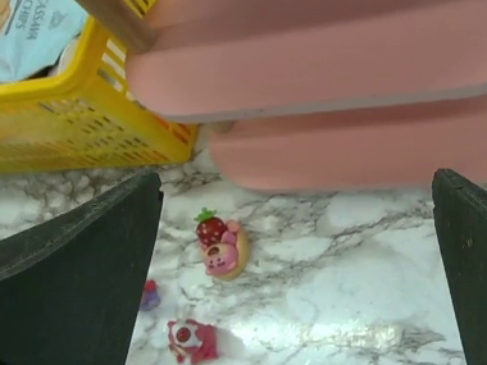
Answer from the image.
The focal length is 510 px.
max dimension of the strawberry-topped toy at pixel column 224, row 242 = 72 mm
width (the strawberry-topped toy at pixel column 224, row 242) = 49 mm
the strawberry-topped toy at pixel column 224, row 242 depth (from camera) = 535 mm
